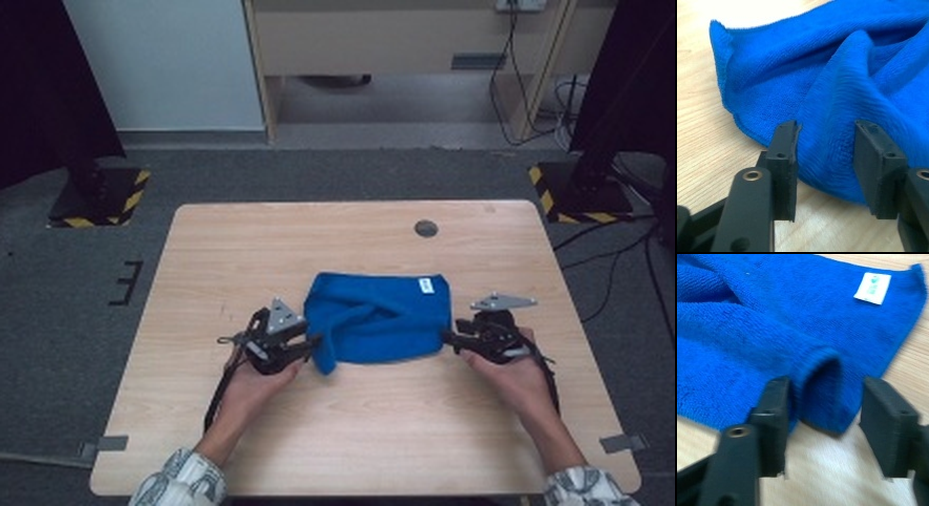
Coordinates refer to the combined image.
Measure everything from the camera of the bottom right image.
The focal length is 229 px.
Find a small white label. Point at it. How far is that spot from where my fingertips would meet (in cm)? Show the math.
Where the fingertips would meet: at (823, 393), depth ≈ 11.2 cm
Small white label: at (872, 288), depth ≈ 17.9 cm
Ahead = object depth - fingertip depth = 17.9 - 11.2 = 6.7 cm
Right of the fingertips ≈ 4.4 cm
Down from the fingertips ≈ -7.9 cm
Total distance = √(ahead² + right² + down²) = √(6.7² + 4.4² + (-7.9)²) = 11.3 cm
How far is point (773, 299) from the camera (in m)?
0.174
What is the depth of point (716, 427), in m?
0.119
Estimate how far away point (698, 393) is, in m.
0.137
